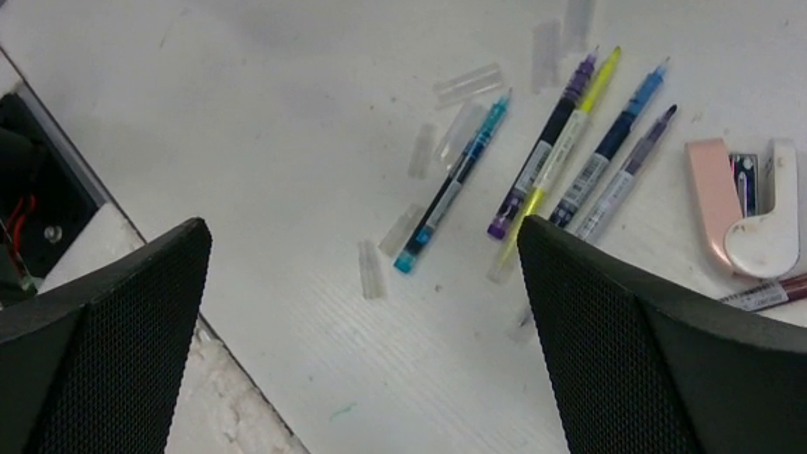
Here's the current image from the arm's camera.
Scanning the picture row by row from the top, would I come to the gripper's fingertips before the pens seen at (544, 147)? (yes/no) No
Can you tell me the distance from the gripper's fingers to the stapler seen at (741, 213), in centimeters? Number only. 18.3
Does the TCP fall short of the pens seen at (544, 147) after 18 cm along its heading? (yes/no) No
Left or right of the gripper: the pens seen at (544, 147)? right
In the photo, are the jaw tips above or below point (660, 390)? Above
